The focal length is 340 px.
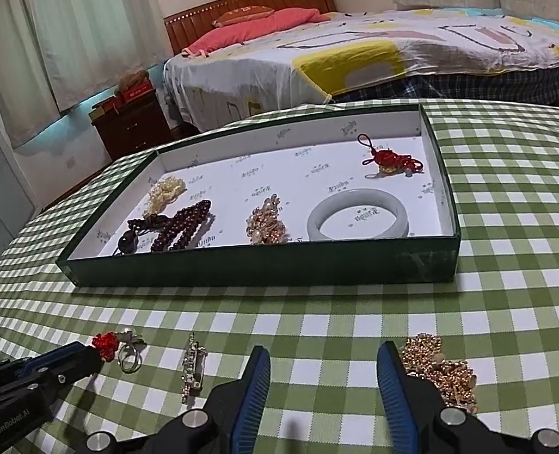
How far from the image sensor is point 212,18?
211.7 cm

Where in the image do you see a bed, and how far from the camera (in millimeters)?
[376, 47], 540 millimeters

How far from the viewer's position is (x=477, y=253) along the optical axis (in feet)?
0.59

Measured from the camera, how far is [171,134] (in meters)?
2.13

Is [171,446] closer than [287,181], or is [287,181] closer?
[171,446]

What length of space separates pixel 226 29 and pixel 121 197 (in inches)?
78.65

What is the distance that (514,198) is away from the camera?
208 mm

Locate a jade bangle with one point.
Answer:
[358, 222]

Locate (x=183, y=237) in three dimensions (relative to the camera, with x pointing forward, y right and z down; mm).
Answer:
(257, -76, 7)

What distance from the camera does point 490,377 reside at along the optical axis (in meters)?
0.12

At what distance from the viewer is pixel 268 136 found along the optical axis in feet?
1.20

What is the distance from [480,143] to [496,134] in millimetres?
28

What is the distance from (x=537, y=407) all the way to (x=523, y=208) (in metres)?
0.15

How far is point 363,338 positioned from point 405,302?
0.03 m

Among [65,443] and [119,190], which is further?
[119,190]

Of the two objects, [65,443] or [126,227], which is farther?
[126,227]

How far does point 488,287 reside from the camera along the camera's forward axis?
0.514 feet

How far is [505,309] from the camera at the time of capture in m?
0.14

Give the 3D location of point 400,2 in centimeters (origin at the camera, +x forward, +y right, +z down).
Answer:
(169.1, 70.3, -148.5)
